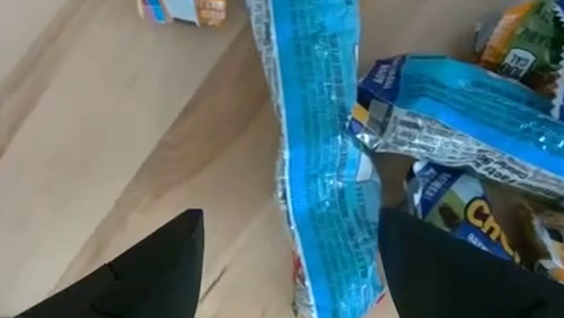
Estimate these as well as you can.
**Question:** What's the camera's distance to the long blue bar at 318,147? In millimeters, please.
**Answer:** 128 millimeters

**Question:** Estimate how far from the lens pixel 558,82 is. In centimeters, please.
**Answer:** 11.2 centimeters

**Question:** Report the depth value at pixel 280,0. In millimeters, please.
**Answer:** 128 millimeters

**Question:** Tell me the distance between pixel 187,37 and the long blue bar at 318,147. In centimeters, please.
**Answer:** 6.1 centimeters

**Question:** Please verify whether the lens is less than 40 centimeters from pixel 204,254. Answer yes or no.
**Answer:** yes

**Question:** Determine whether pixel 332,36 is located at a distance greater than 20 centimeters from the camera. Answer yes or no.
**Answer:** no

